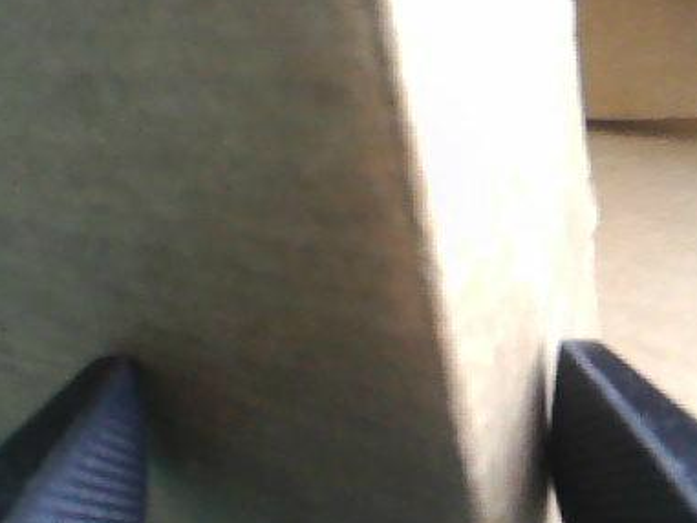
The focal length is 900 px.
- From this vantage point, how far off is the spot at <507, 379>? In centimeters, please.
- ~10.9 cm.
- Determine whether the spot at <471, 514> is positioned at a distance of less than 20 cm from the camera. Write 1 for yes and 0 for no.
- 1
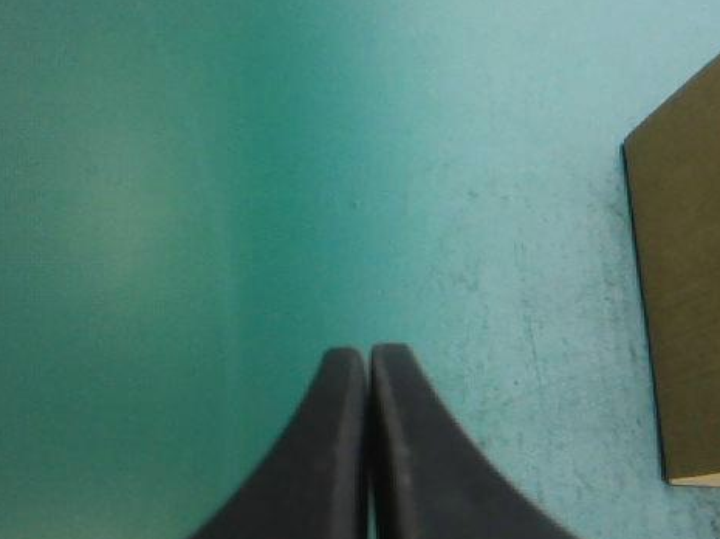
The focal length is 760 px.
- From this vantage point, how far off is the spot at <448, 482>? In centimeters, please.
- ~8.1 cm.
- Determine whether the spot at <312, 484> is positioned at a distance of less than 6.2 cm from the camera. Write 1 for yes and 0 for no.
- 0
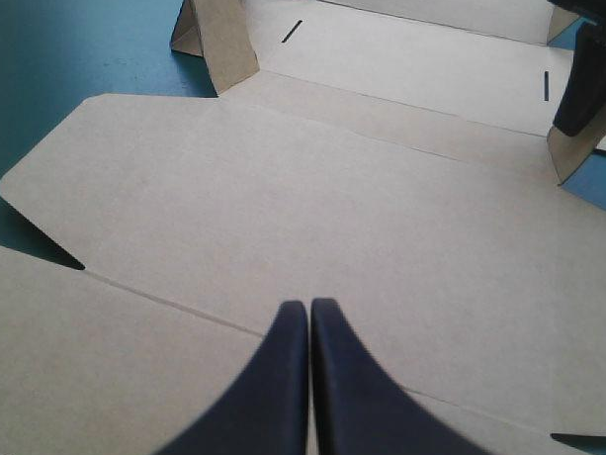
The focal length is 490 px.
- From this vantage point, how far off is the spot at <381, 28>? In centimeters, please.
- ~58.9 cm.
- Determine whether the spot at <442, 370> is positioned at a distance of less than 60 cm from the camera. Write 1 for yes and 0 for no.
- 1
